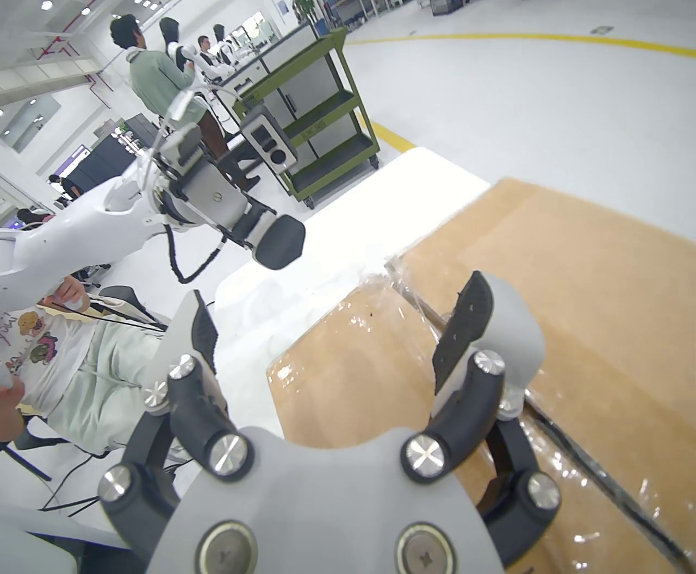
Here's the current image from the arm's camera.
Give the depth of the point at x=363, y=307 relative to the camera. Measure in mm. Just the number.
187

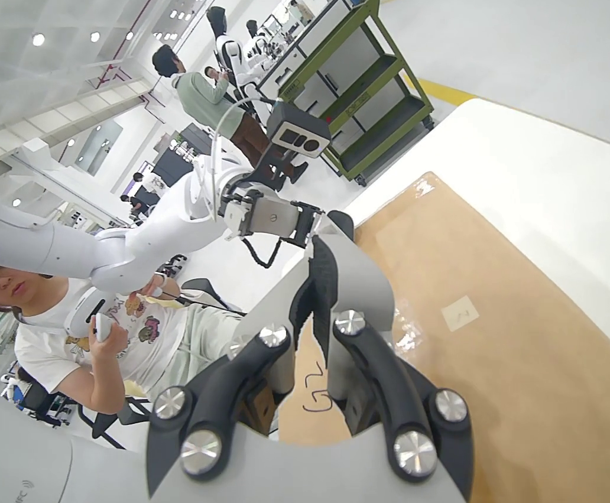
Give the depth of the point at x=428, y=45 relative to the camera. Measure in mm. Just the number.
2210

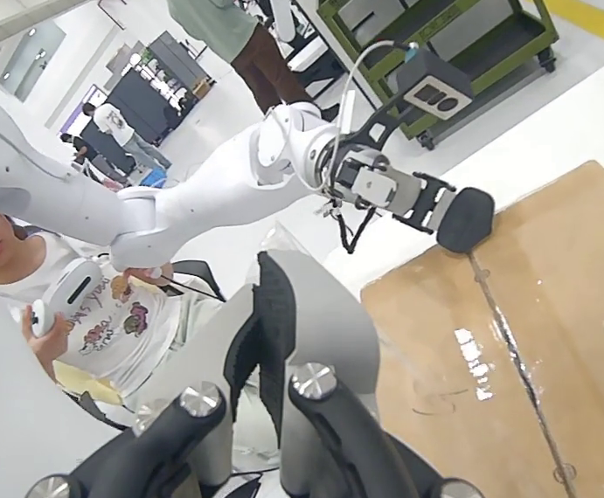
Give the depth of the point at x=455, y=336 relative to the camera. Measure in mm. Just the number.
344

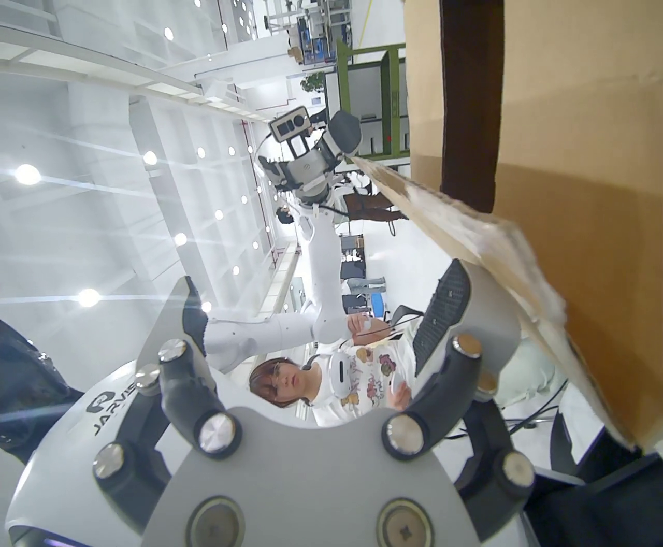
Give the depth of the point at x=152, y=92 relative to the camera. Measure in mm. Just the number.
4095

